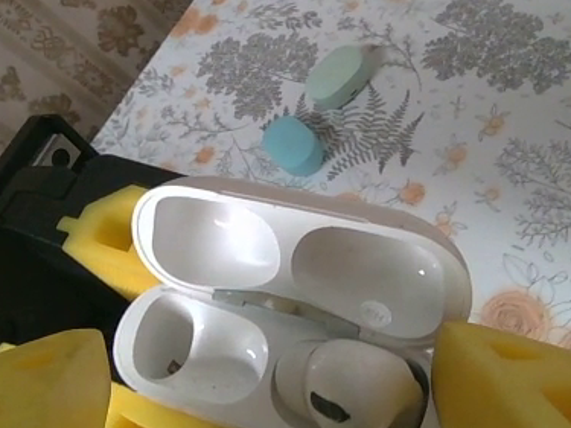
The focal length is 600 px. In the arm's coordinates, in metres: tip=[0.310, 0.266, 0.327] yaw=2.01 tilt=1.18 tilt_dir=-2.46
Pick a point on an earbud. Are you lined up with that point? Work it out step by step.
Earbud: pixel (355, 387)
Going straight down, the gripper lands at: (289, 364)
Gap right in the picture ≈ 0.011 m
Gap up in the picture ≈ -0.005 m
Picture right, in the arm's axes = (cos(yaw), sin(yaw)) = (cos(2.01), sin(2.01)) = (-0.425, 0.905)
Picture up, in the arm's axes = (-sin(yaw), cos(yaw)) = (-0.905, -0.425)
Move = gap right × picture right + gap up × picture up = 0.011 × (-0.425, 0.905) + (-0.005) × (-0.905, -0.425) = (0.000, 0.012) m
New position = tip + move = (0.310, 0.266) + (0.000, 0.012) = (0.310, 0.278) m
Length of the move = √(0.000² + 0.012²) = 0.012 m
Lined up (within 0.02 m)? 0.012 < 0.02, so yes
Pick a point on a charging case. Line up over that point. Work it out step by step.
Charging case: pixel (267, 268)
Going straight down, the gripper lands at: (289, 364)
Gap right in the picture ≈ 0.000 m
Gap up in the picture ≈ 0.014 m
Picture right, in the arm's axes = (cos(yaw), sin(yaw)) = (cos(2.01), sin(2.01)) = (-0.425, 0.905)
Picture up, in the arm's axes = (-sin(yaw), cos(yaw)) = (-0.905, -0.425)
Move = gap right × picture right + gap up × picture up = 0.000 × (-0.425, 0.905) + 0.014 × (-0.905, -0.425) = (-0.013, -0.006) m
New position = tip + move = (0.310, 0.266) + (-0.013, -0.006) = (0.297, 0.260) m
Length of the move = √((-0.013)² + (-0.006)²) = 0.014 m
Lined up to begin with (within 0.02 m)? 0.014 < 0.02, so yes
